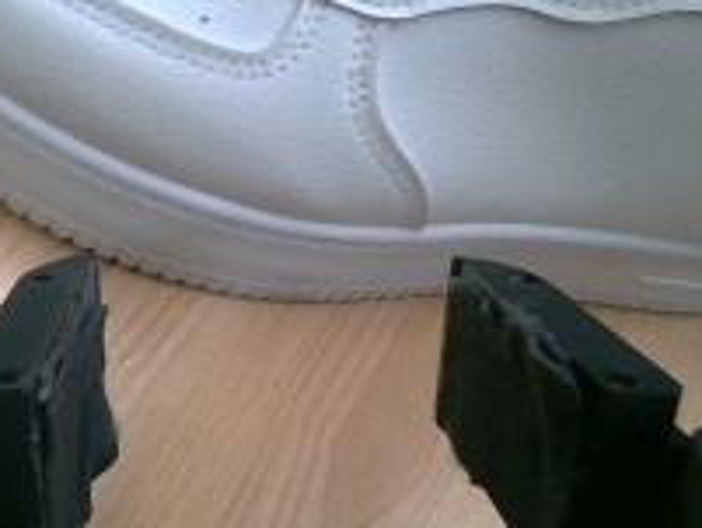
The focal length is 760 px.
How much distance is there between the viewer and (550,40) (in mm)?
153

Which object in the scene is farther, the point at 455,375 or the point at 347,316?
the point at 347,316

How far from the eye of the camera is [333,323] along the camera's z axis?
7.37 inches

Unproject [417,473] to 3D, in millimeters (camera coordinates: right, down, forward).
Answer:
(15, 49, 179)

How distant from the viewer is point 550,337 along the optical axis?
8.9 centimetres

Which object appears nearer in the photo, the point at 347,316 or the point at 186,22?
the point at 186,22

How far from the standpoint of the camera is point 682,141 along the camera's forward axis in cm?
17.0

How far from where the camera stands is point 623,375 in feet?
0.270

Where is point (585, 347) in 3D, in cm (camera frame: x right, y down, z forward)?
(2.4, 0.9, 8.7)

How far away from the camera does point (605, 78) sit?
15.9cm

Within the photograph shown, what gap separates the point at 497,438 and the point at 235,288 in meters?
0.089

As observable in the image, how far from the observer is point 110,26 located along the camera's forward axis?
0.430 feet

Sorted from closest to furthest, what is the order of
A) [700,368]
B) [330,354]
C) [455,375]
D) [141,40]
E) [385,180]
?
1. [455,375]
2. [141,40]
3. [385,180]
4. [330,354]
5. [700,368]

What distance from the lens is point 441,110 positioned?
0.507ft

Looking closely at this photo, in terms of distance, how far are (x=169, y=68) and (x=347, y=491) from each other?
97 mm

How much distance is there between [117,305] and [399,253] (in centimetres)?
6.4

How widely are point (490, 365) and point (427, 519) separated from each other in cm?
8.8

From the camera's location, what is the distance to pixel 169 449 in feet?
0.501

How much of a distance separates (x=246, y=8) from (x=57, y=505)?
3.80 inches

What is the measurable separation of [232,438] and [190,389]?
0.014 meters

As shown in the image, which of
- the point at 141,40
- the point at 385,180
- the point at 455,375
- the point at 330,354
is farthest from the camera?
the point at 330,354

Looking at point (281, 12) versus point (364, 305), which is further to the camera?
point (364, 305)

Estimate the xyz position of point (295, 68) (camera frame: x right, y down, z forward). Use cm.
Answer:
(-1.1, -3.6, 14.2)
